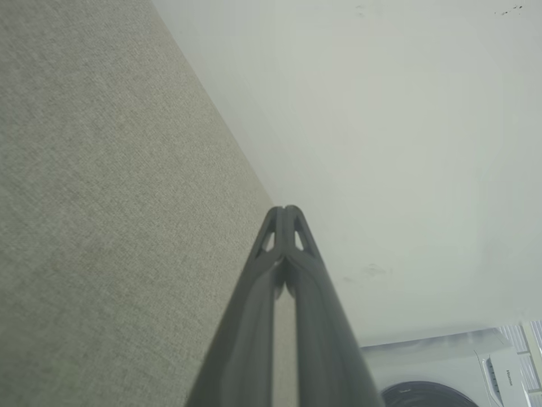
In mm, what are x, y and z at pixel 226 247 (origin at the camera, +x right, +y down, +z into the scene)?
(-43, 43, 282)

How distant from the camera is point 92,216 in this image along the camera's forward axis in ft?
0.564

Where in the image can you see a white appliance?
(442, 367)

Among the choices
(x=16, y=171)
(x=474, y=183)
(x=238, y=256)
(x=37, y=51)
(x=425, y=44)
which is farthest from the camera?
(x=474, y=183)

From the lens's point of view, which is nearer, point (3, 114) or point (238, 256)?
point (3, 114)

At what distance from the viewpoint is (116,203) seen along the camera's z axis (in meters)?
0.188

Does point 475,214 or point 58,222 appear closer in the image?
point 58,222

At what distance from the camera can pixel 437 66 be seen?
1.611 ft

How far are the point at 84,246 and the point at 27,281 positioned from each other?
3.1 cm

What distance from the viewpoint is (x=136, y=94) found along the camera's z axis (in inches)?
9.17

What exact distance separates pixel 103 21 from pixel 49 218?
170mm

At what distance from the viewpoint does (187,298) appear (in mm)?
218

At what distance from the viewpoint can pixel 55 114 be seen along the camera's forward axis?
0.168 meters

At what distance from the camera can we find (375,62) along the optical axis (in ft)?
1.656

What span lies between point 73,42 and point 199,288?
19.9 cm

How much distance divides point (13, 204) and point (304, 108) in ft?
1.710

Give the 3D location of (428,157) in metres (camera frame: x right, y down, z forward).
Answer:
(0.361, -0.106, 0.601)

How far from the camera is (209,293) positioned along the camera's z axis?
0.241 meters
